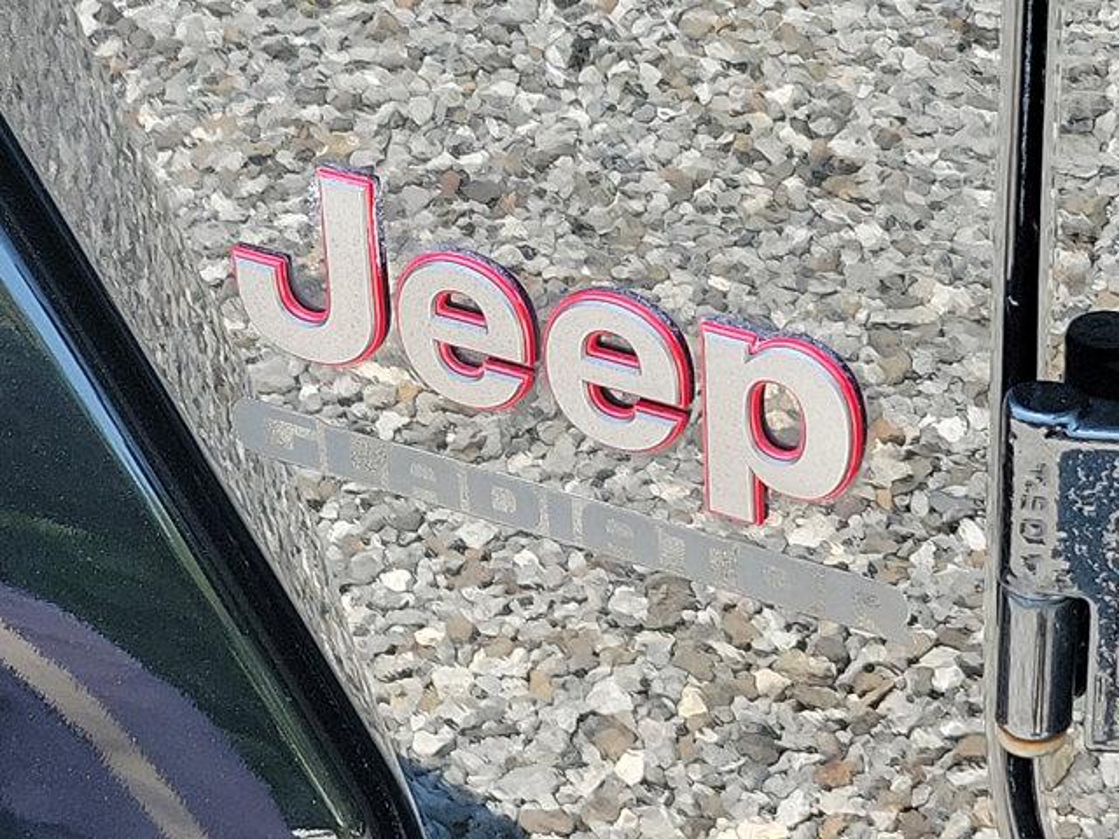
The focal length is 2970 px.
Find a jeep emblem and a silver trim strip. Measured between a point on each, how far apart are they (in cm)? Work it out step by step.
Jeep emblem: at (574, 355), depth ≈ 70.5 cm
Silver trim strip: at (574, 520), depth ≈ 73.1 cm
Difference across the image ≈ 4.0 cm
Depth difference = 73.1 − 70.5 = 2.6 cm
Distance = √(difference across the image² + depth difference²) = √(4.0² + 2.6²) = 4.8 cm
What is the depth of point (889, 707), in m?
0.716
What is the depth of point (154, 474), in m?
0.788
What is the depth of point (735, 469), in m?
0.702
